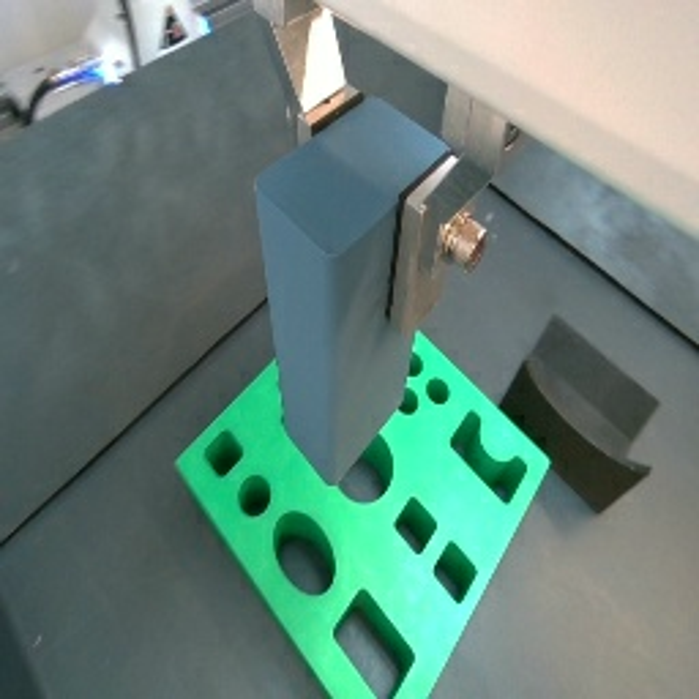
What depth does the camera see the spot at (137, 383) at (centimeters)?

approx. 38.8 centimeters

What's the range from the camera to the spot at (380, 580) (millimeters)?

approx. 324 millimeters

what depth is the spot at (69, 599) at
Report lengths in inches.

approx. 13.8 inches

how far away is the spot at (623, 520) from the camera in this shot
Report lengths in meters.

approx. 0.405 meters

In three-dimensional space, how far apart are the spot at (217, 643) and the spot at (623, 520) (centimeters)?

approx. 38.0 centimeters

